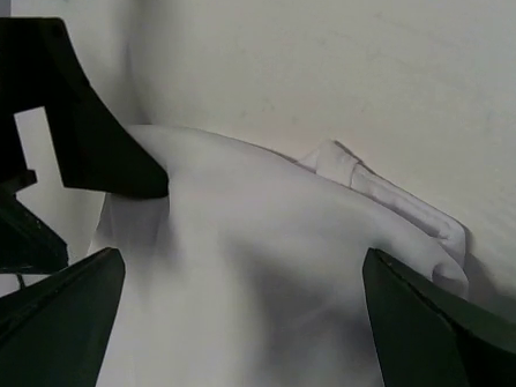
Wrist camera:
(1) side-to-side offset of the cloth seen at (240, 372) from fingertips
Tell me briefly.
Solution: Roughly 0.003m left.
(2) What's the depth of the cloth seen at (240, 372) in this frame? Tell me briefly.
Solution: Roughly 0.199m from the viewpoint.
